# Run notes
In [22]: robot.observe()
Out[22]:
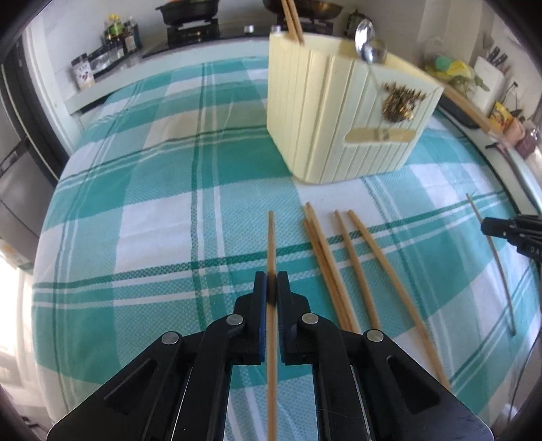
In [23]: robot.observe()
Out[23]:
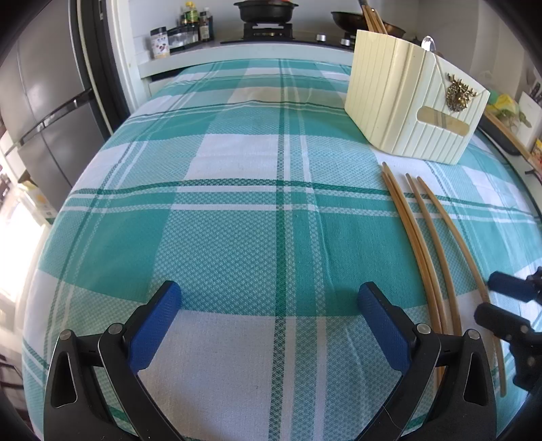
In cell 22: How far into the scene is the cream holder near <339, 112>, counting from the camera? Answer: ~131 mm.
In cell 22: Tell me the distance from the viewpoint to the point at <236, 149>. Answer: ~224 mm.
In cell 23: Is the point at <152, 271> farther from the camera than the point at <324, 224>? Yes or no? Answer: No.
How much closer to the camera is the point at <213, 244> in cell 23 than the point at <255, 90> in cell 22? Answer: 185 mm.
